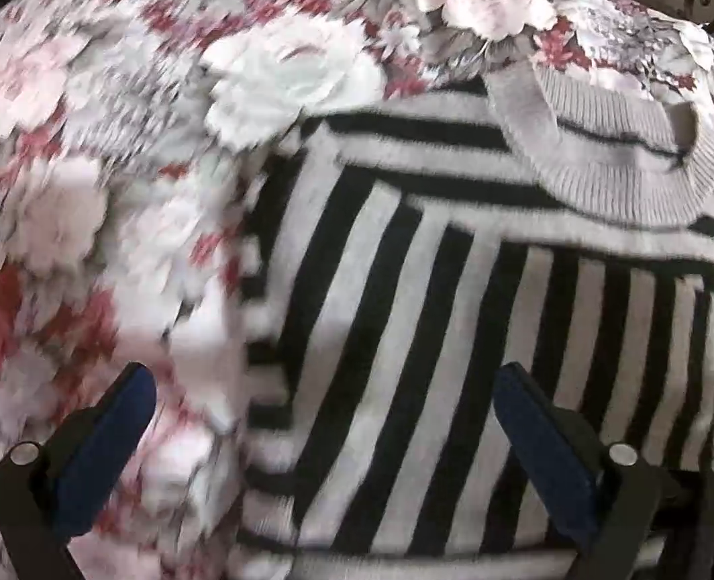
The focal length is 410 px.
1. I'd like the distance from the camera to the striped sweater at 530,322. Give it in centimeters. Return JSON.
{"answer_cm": 16}
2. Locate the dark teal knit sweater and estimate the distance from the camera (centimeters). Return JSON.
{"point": null, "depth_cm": null}
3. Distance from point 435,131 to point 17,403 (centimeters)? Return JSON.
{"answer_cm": 25}
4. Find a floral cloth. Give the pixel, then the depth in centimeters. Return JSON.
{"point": [27, 160], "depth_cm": 17}
